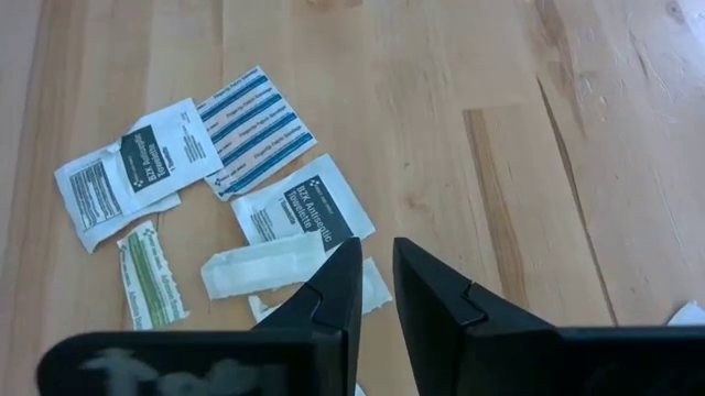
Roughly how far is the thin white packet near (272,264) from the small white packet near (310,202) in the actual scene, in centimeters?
Approximately 3.5 centimeters.

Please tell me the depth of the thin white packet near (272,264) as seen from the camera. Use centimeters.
Depth: 17.1 centimeters.

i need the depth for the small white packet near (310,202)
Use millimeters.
Close to 180 millimeters.

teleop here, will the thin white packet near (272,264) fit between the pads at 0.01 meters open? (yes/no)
no

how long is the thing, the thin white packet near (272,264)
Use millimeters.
I'd say 59 millimeters.

